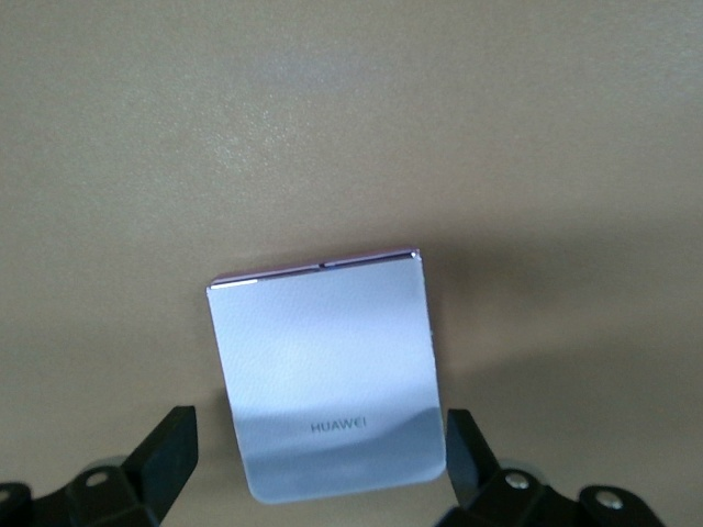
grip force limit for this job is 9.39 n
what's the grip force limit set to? 9.39 n
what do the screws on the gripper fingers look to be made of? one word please metal
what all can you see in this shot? there's a pale folded huawei phone on a plain beige surface, with two black gripper fingers at the bottom.
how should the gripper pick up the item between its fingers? gently, by its side edges
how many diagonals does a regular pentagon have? a regular pentagon has five diagonals.
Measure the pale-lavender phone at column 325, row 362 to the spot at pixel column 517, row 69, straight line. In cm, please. 12.0 centimeters
